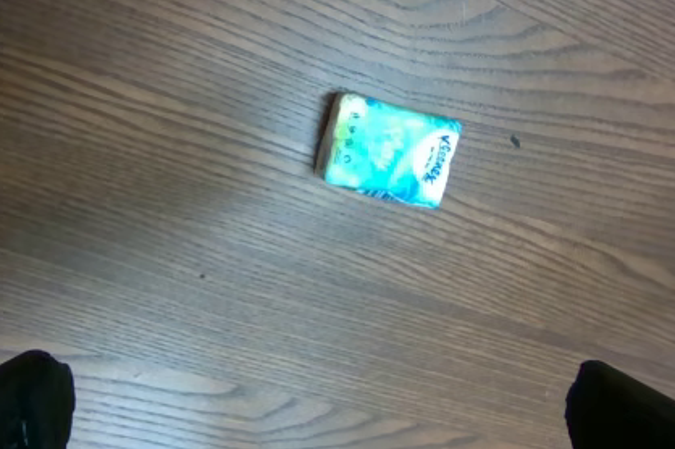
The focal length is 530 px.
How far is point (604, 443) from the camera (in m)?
0.09
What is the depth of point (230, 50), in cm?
30.1
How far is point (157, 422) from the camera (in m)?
0.34
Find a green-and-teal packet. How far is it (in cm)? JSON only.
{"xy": [386, 146], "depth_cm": 29.8}
